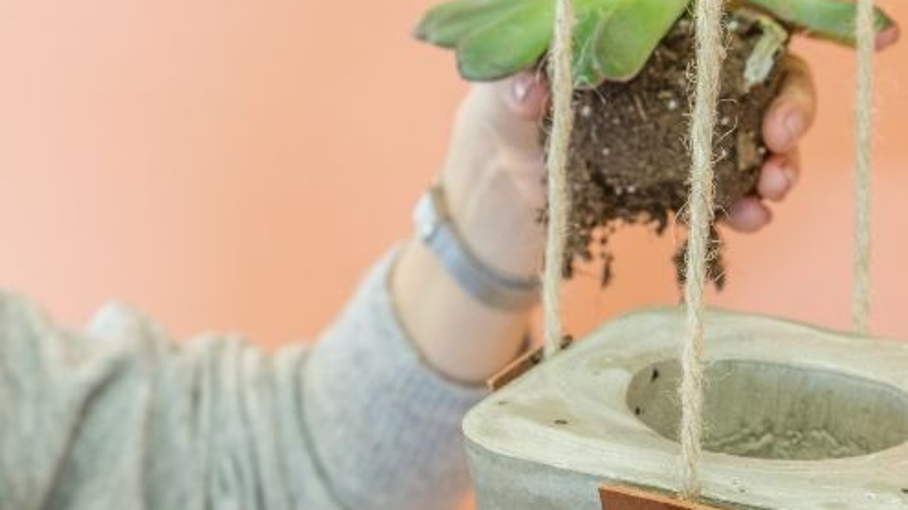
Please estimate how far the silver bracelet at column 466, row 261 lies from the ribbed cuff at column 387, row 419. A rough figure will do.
about 75 mm
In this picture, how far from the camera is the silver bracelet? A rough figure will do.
about 675 mm
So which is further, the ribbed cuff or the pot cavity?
the ribbed cuff
